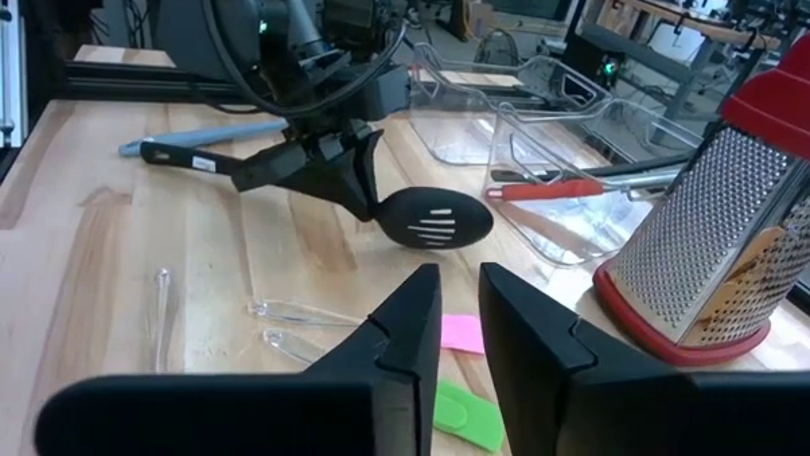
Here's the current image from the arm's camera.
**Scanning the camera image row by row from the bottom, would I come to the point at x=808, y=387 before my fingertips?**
Yes.

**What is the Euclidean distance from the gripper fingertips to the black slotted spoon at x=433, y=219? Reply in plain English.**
The distance separating the black slotted spoon at x=433, y=219 from the fingertips is 0.247 metres.

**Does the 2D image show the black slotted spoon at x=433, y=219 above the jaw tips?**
Yes.

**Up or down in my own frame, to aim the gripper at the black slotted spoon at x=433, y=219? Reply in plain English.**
In the tool frame, the vertical direction toward the black slotted spoon at x=433, y=219 is down.

